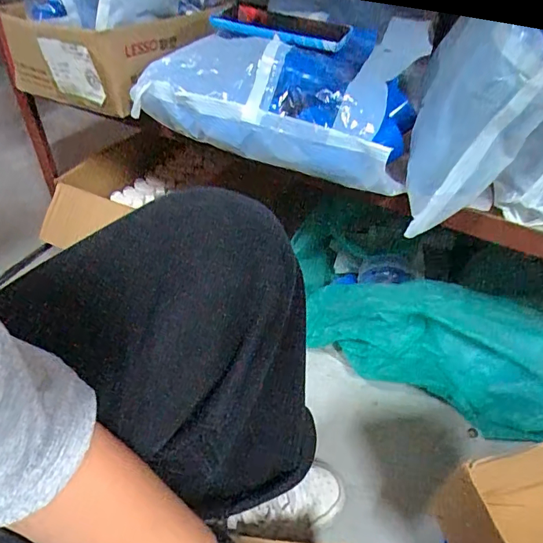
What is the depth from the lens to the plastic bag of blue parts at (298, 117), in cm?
50.3
